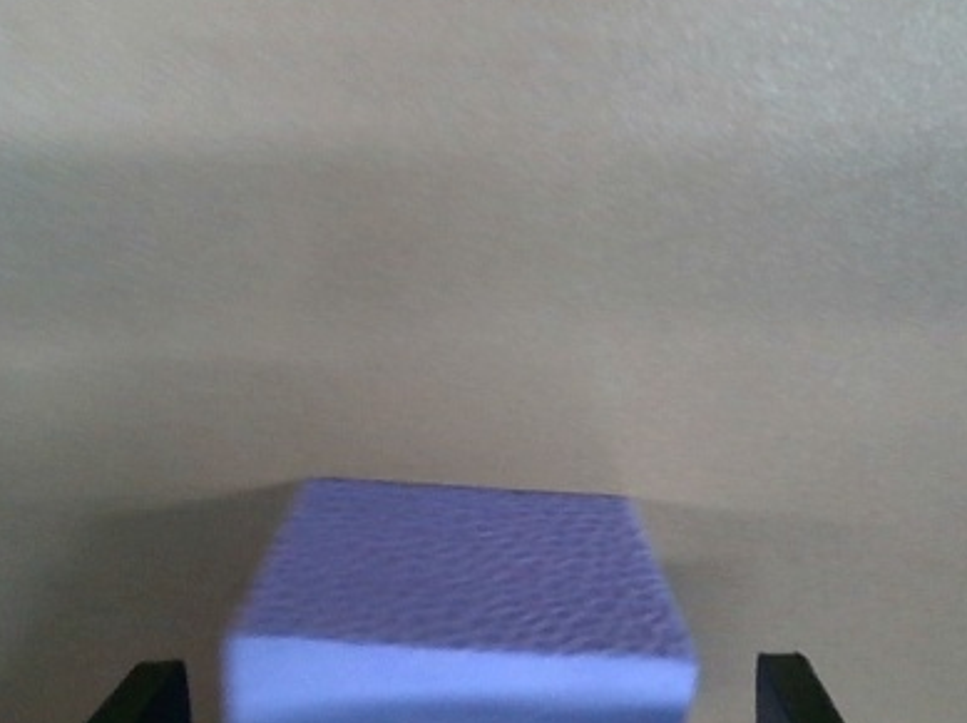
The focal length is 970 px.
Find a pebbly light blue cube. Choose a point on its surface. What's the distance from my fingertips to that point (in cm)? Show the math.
Where the fingertips would meet: pixel (474, 674), depth ≈ 16.4 cm
Pebbly light blue cube: pixel (463, 669), depth ≈ 12.2 cm
Forward = object depth − fingertip depth = 12.2 − 16.4 = -4.2 cm
Right of the fingertips ≈ 0.1 cm
Down from the fingertips ≈ -1.6 cm
Straight-line distance = √(forward² + right² + down²) = √((-4.2)² + 0.1² + (-1.6)²) = 4.5 cm
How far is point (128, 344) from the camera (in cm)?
17.1
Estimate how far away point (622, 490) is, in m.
0.182
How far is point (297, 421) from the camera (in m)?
0.175
